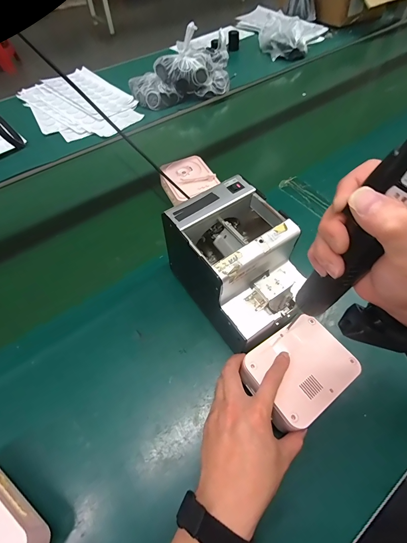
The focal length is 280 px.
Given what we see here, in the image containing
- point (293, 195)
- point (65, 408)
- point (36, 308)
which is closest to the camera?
point (65, 408)

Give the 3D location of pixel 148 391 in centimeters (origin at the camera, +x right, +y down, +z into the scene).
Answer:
(-7.6, 16.4, 38.1)

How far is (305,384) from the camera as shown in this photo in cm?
32.8

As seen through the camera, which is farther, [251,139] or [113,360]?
[251,139]

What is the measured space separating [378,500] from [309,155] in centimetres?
114.2

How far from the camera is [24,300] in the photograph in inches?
20.17

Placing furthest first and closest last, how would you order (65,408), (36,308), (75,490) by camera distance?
(36,308) > (65,408) > (75,490)

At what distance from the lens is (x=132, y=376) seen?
0.39 m

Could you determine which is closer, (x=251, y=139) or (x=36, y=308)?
(x=36, y=308)

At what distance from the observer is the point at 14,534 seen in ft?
0.84

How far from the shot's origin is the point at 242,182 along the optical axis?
0.38m

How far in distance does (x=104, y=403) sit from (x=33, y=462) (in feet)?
0.33

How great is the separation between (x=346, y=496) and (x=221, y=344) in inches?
8.69

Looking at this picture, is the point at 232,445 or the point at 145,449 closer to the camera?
the point at 232,445

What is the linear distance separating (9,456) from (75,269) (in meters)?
0.34

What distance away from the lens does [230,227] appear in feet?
1.17

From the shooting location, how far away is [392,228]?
0.16 metres

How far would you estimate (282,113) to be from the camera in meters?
1.12

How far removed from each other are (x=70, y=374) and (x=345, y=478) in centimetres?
36.8

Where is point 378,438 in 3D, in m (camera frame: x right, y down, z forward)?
(0.217, 0.207, 0.346)

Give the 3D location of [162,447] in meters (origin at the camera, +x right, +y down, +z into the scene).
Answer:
(-0.051, 0.217, 0.343)

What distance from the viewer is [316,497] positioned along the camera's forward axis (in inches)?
12.31

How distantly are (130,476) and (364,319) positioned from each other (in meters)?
0.32
